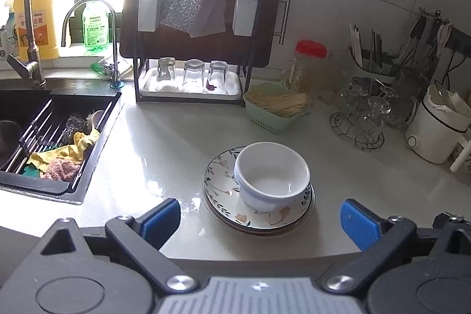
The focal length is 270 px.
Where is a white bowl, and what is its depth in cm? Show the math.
Location: (272, 176)
Opposite edges: (263, 141), (281, 210)
Span in pixels = √((281 - 263)² + (210 - 141)²) = 71 px
Physical span ≈ 12.3 cm
Distance from the camera = focal length · physical span / span in pixels = 270 · 12.3 / 71 = 46.8 cm
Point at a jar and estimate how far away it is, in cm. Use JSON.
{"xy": [307, 63], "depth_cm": 71.1}
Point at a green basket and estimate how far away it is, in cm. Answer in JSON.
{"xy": [276, 107], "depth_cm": 64.1}
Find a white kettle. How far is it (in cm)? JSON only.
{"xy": [439, 133], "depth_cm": 63.7}
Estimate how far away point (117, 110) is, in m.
0.61
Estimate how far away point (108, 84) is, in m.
0.70
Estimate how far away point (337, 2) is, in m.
0.72
